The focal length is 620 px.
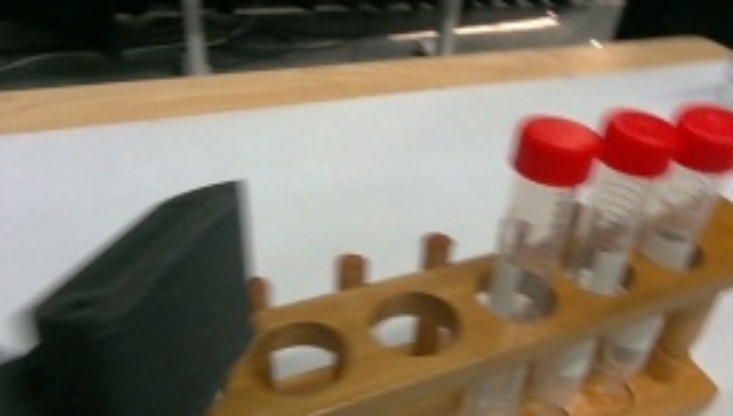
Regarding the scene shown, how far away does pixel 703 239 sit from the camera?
0.625 feet

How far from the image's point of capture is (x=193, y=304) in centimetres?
7.8

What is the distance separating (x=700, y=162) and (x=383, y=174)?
226 mm

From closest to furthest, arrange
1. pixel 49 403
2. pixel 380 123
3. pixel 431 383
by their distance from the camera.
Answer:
pixel 49 403 → pixel 431 383 → pixel 380 123

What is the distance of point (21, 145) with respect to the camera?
0.367 metres

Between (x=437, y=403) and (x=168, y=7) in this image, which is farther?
(x=168, y=7)

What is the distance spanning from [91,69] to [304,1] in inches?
30.38

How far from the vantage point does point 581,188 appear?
0.487 feet

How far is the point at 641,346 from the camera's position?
204 mm

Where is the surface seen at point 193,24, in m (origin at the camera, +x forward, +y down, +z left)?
(1.653, -0.477, 0.439)

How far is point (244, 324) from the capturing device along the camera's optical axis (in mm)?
92

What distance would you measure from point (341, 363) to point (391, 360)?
0.047 ft

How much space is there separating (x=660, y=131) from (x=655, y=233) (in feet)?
0.127

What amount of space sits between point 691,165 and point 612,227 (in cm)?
2.7

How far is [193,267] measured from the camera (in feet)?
0.254

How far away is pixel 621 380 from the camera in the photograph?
220 millimetres

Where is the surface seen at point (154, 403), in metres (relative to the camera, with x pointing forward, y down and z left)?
(0.071, 0.021, 0.023)

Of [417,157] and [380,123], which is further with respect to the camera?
[380,123]

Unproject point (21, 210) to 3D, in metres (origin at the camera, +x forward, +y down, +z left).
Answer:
(0.322, 0.001, 0.165)

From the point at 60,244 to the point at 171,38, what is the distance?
1864 millimetres

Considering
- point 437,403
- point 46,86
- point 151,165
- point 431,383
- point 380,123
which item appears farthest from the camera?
point 46,86

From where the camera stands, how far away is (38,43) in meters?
1.887

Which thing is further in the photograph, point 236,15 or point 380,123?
point 236,15
